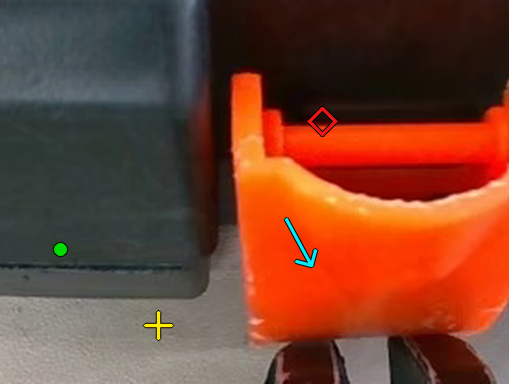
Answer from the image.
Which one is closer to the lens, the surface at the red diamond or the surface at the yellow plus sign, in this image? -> the surface at the red diamond
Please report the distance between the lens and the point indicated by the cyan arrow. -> ~6.7 centimetres
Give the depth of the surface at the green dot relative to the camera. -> ~7.5 centimetres
